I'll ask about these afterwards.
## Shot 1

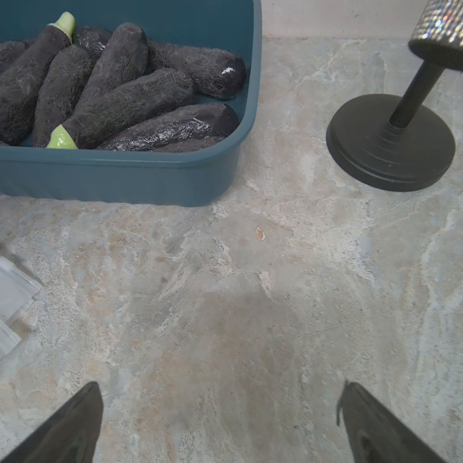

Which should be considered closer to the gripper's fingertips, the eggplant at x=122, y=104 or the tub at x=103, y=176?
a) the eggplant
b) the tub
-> b
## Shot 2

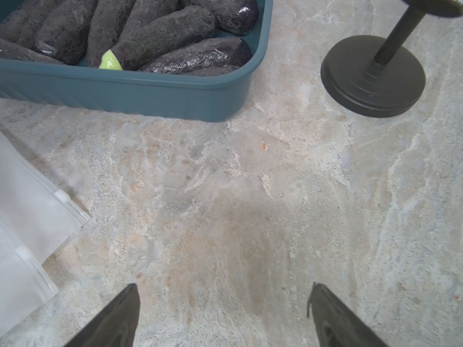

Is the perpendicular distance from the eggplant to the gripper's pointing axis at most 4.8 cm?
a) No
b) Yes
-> a
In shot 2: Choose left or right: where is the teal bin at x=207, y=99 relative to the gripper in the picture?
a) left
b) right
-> a
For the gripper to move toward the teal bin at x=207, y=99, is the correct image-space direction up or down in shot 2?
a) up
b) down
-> a
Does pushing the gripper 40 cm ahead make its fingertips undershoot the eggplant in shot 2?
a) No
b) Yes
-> a
